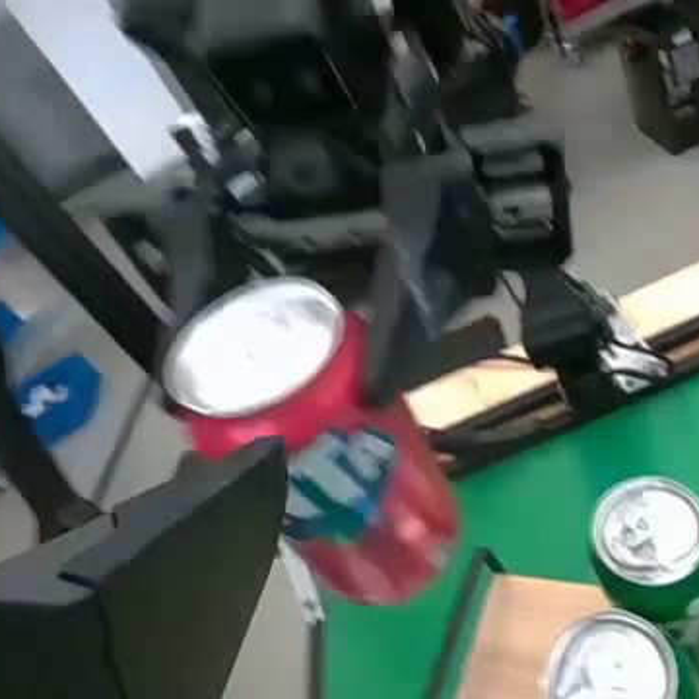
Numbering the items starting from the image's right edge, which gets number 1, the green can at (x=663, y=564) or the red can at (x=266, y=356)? The green can.
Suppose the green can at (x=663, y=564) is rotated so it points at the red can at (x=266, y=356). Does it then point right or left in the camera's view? Left.
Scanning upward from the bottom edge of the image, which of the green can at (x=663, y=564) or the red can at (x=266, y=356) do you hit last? The red can.
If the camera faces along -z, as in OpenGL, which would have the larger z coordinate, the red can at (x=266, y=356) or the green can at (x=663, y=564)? The red can.
